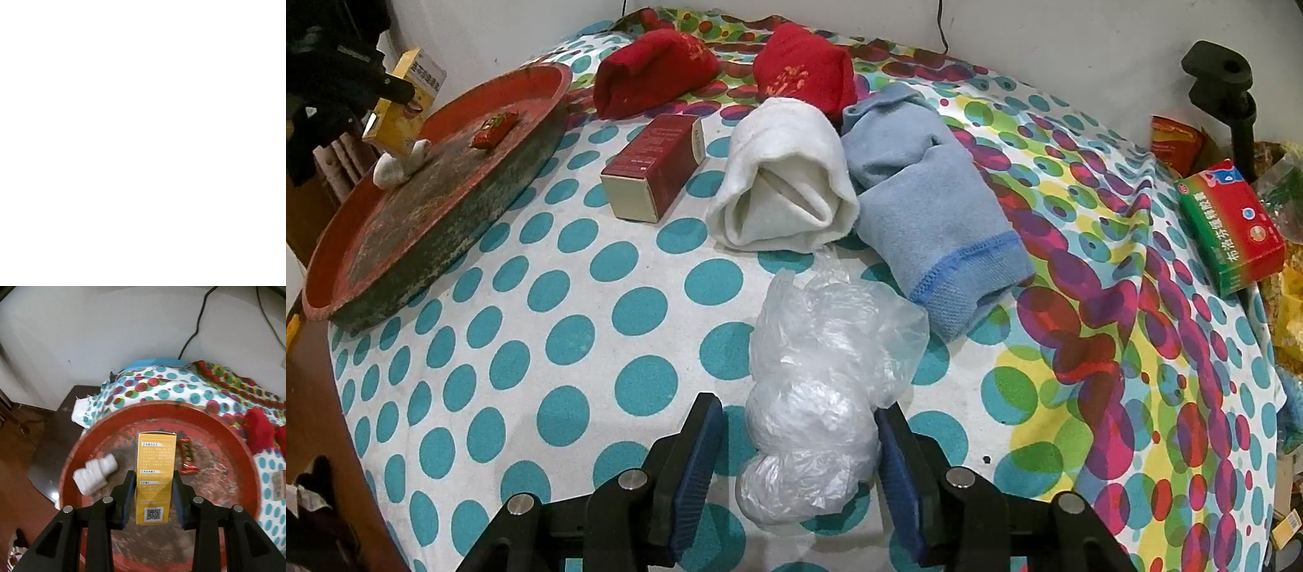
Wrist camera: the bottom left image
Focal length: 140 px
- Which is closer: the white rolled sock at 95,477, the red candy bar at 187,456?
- The white rolled sock
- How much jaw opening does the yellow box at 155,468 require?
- Roughly 0.030 m
